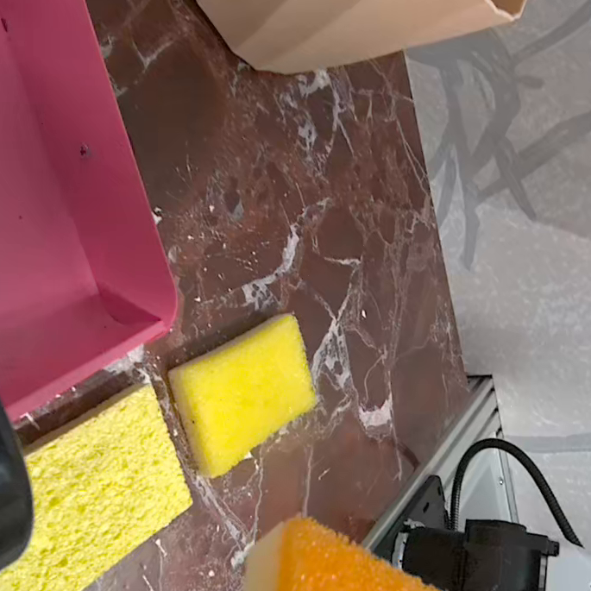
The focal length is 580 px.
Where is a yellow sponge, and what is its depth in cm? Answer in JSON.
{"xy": [245, 392], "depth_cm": 39.6}
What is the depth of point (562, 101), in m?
0.644
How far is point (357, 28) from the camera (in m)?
0.364
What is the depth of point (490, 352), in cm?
80.6
